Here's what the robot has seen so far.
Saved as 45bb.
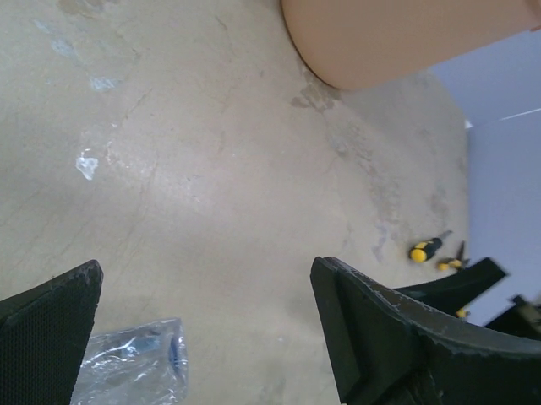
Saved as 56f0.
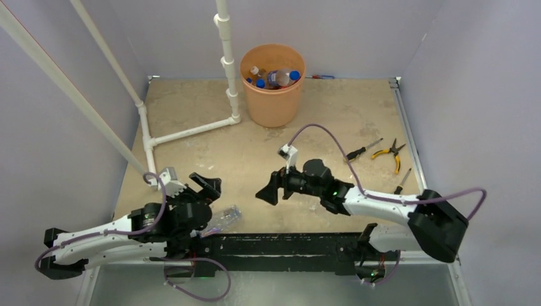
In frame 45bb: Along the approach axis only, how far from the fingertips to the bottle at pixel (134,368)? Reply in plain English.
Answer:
Approx. 9 mm.
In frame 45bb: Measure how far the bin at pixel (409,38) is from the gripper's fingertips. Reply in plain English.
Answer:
The bin at pixel (409,38) is 344 mm away.
